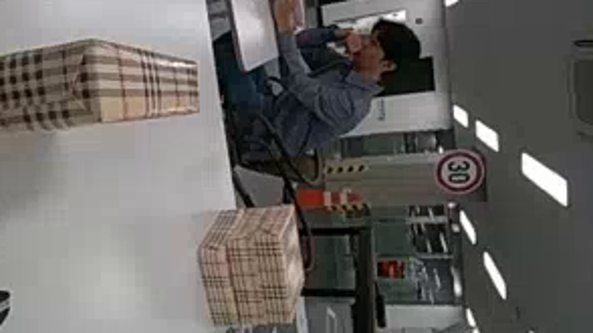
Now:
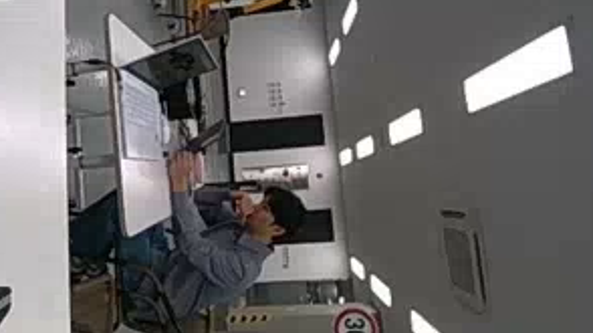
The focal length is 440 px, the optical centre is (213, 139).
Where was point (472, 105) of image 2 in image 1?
out of view
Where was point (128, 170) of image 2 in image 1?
[237, 5]
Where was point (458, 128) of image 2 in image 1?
out of view
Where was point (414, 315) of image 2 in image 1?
[525, 157]
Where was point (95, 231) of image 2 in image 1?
hidden
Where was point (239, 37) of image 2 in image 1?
out of view
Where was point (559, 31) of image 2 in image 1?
out of view
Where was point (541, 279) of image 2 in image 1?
out of view
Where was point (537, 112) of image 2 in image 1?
out of view
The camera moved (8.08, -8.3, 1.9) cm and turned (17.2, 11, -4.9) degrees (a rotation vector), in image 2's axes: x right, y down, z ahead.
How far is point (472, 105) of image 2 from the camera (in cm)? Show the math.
In image 1: out of view, so can't triangulate
Depth ≈ 324.7 cm
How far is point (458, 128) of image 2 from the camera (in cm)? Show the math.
In image 1: out of view, so can't triangulate
Depth ≈ 349.7 cm
